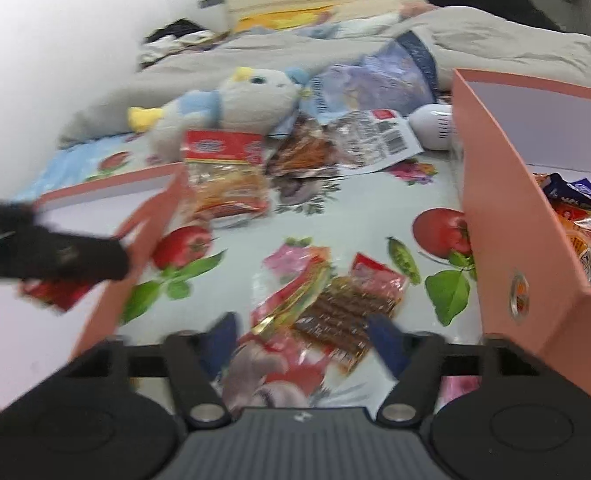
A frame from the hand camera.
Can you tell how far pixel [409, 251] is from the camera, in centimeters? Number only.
26.3
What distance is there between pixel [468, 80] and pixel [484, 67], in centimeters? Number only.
29.4
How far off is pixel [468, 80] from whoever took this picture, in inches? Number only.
11.1
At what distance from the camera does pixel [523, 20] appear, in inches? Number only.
26.9
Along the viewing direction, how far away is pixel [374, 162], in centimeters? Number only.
36.0
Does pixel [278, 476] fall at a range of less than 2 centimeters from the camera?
No
